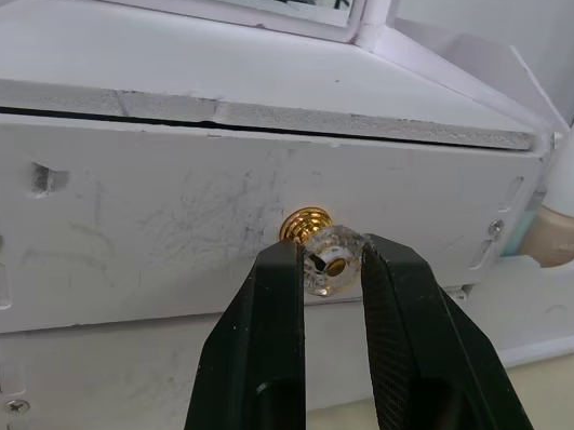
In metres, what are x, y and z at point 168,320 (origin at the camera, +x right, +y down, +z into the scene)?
(-0.032, 0.028, 0.114)

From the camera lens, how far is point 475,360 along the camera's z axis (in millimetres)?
62

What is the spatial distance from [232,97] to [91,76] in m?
0.029

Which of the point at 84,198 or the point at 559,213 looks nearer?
the point at 84,198

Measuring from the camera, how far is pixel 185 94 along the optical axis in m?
0.087

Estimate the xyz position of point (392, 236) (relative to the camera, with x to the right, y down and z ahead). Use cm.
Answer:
(3.1, 0.6, 12.5)

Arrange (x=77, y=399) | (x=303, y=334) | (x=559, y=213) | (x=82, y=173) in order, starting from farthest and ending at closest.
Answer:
(x=559, y=213), (x=77, y=399), (x=82, y=173), (x=303, y=334)

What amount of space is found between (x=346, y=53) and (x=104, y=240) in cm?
14.2

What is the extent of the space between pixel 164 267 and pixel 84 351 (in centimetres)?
3.3

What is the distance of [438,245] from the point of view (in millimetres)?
134

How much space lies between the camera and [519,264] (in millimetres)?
171

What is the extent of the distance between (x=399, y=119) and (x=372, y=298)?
47mm

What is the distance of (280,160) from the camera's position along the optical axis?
0.327 ft

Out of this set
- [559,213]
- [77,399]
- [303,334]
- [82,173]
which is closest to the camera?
[303,334]

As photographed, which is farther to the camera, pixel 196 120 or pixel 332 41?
pixel 332 41

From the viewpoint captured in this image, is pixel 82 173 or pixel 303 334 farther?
pixel 82 173

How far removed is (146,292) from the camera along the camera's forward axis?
0.350ft

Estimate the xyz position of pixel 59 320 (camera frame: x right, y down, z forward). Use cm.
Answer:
(-5.6, 2.6, 10.4)

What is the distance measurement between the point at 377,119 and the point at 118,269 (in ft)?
0.236

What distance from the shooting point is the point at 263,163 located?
9.9 centimetres

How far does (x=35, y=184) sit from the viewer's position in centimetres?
8.5

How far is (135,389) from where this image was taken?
0.125m

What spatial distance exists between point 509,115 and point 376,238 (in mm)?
72
